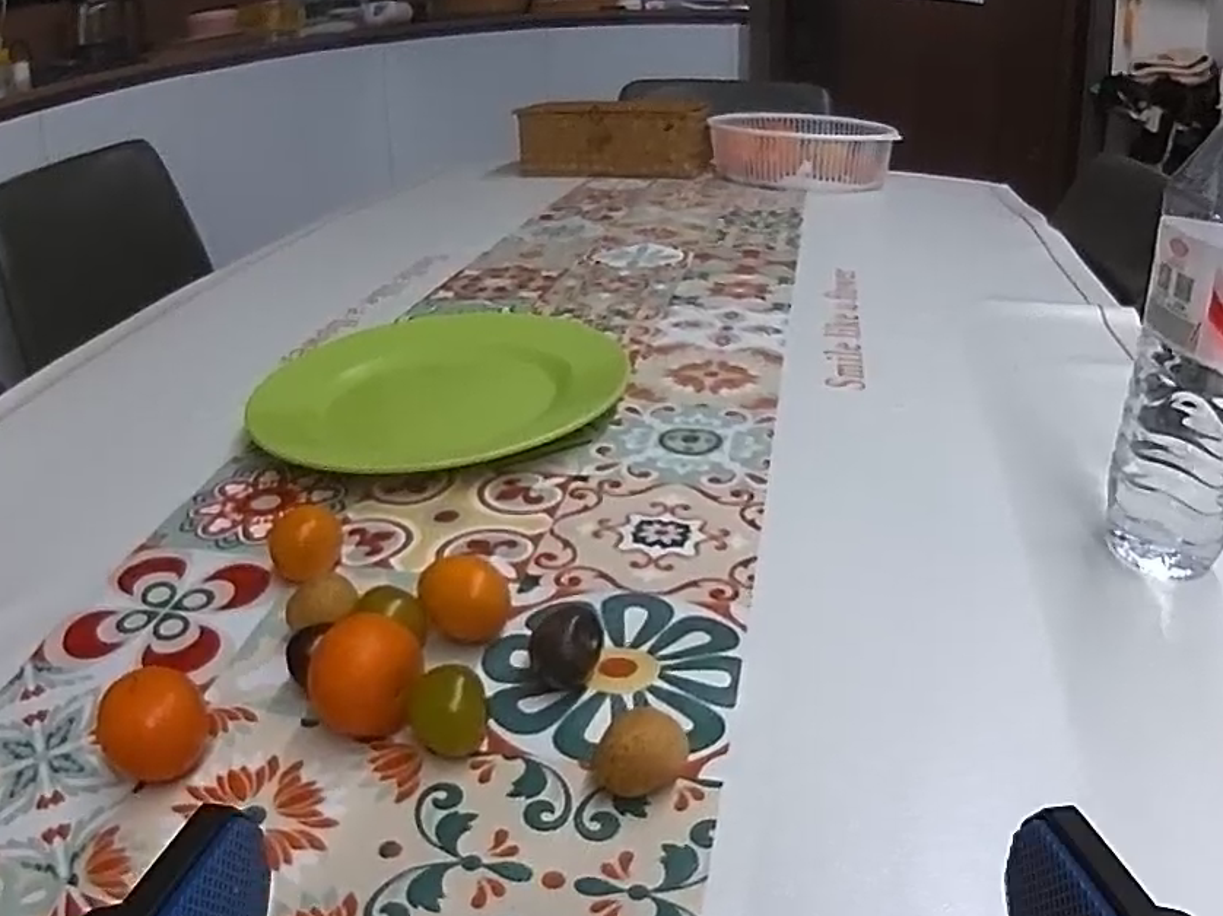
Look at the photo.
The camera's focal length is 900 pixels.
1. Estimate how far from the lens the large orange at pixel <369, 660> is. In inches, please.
10.7 in
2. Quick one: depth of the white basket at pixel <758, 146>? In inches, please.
42.3 in
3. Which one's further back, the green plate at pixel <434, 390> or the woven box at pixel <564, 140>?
the woven box
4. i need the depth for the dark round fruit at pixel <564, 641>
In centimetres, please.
29.8 cm
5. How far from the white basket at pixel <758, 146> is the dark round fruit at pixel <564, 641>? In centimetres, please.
96.3 cm
